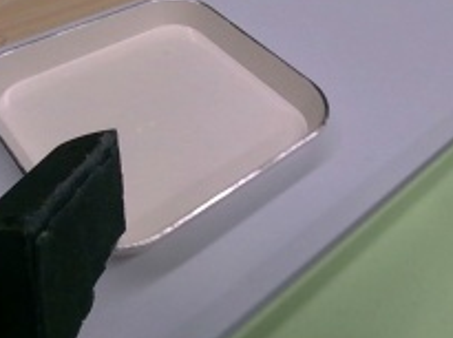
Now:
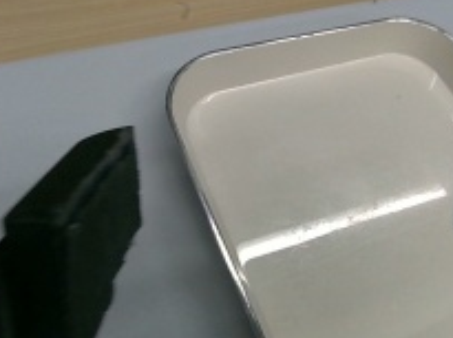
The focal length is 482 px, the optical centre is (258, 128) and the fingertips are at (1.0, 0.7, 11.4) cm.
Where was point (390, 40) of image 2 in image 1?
[157, 16]
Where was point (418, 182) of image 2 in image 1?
[195, 114]
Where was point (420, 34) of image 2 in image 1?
[179, 6]
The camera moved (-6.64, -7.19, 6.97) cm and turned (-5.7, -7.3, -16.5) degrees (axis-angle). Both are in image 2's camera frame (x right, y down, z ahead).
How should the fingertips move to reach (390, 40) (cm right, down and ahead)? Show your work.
Same point in image 1: (157, 16)
Lens distortion: small
Corrected for the turn = (157, 16) rotated by (5.7, 7.3, 16.5) degrees = (260, -49)
Parallax in x = 260 - 390 = -130 px
Pixels from centre = 260 - 258 = 2 px
Depth = (focal length * move right - pixels from centre * move ahead) / parallax = (482 * (-6.64) - 2 * 6.97) / (-130) = (-3200.48 - 13.94) / (-130) = -3214.42 / (-130) = 24.7 cm
Right of the camera = (x - centre x) * depth / focal length = (390 - 258) * 24.7 / 482 = 6.8 cm
Down from the camera = (y - centre y) * depth / focal length = (40 - 128) * 24.7 / 482 = -4.5 cm
Offset = (right, down, depth) - fingertips = (6.8, -4.5, 24.7) - (1.0, 0.7, 11.4) = (5.8, -5.2, 13.3) cm
Between the fingers? no
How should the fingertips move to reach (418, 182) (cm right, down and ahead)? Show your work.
Same point in image 1: (195, 114)
Lens distortion: small
Corrected for the turn = (195, 114) rotated by (5.7, 7.3, 16.5) degrees = (269, 58)
Parallax in x = 269 - 418 = -149 px
Pixels from centre = 269 - 258 = 11 px
Depth = (focal length * move right - pixels from centre * move ahead) / parallax = (482 * (-6.64) - 11 * 6.97) / (-149) = (-3200.48 - 76.67) / (-149) = -3277.15 / (-149) = 22.0 cm
Right of the camera = (x - centre x) * depth / focal length = (418 - 258) * 22.0 / 482 = 7.3 cm
Down from the camera = (y - centre y) * depth / focal length = (182 - 128) * 22.0 / 482 = 2.5 cm
Offset = (right, down, depth) - fingertips = (7.3, 2.5, 22.0) - (1.0, 0.7, 11.4) = (6.3, 1.8, 10.6) cm
Between the fingers? no
